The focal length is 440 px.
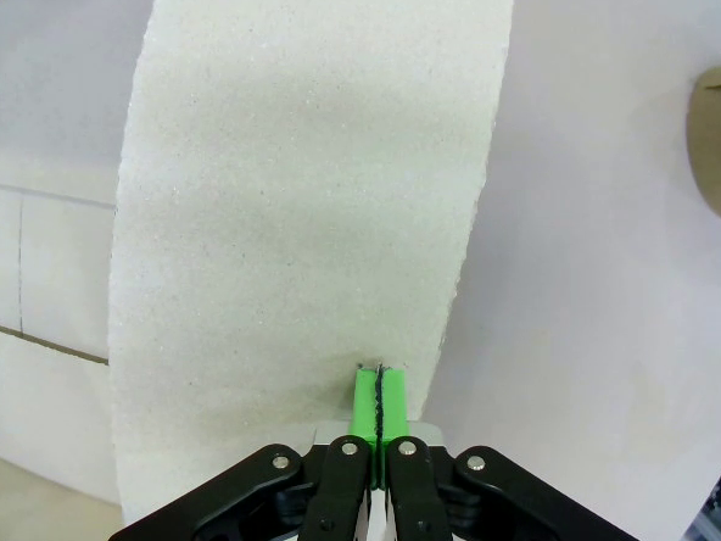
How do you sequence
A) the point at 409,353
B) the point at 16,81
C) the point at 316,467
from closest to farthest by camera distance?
the point at 316,467, the point at 409,353, the point at 16,81

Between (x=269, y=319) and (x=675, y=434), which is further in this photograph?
(x=675, y=434)

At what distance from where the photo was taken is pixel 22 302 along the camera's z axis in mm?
221

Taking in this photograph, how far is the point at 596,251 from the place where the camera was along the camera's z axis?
23.4cm

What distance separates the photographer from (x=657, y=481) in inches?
11.05

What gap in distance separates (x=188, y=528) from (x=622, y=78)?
0.29 meters

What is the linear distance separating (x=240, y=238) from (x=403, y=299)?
52mm

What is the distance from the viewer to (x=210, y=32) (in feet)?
0.34

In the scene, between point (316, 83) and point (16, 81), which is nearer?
point (316, 83)

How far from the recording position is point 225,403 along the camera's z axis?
0.440 ft

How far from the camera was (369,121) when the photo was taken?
11.7 centimetres

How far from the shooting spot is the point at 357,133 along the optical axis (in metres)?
0.12

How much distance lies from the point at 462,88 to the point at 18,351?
29.6cm

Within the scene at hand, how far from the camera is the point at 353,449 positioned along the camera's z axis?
0.336 feet

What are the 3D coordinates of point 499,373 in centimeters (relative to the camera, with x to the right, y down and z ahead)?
(8.2, 6.0, 24.7)

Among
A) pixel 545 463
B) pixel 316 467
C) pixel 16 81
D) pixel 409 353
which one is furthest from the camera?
pixel 545 463

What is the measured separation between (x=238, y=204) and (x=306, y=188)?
1.9cm

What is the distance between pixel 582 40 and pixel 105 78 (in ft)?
0.88

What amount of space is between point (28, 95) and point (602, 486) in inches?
18.67

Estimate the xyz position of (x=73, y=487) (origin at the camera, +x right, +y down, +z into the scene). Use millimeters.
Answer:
(-214, 161, 252)

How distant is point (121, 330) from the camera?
12.4 cm

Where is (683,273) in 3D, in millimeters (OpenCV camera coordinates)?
(217, 1, 241)
